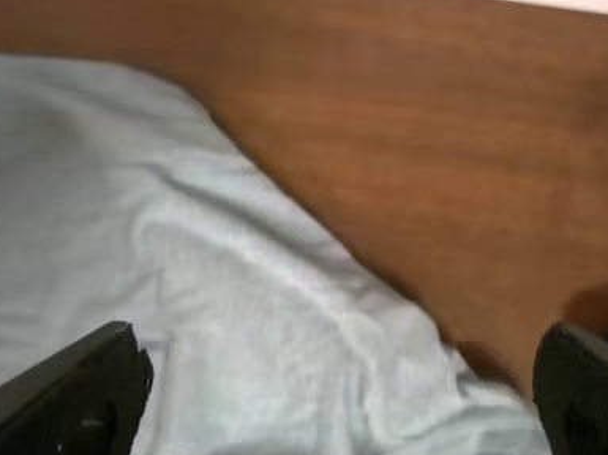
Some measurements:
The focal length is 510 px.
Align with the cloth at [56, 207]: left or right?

Left.

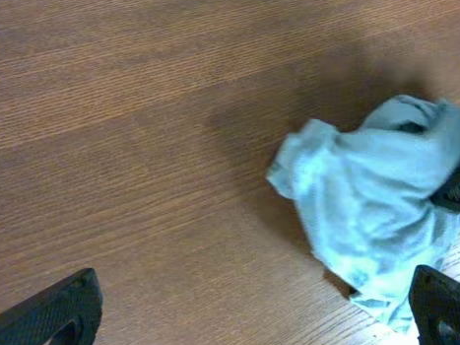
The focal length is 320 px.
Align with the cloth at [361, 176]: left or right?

Right.

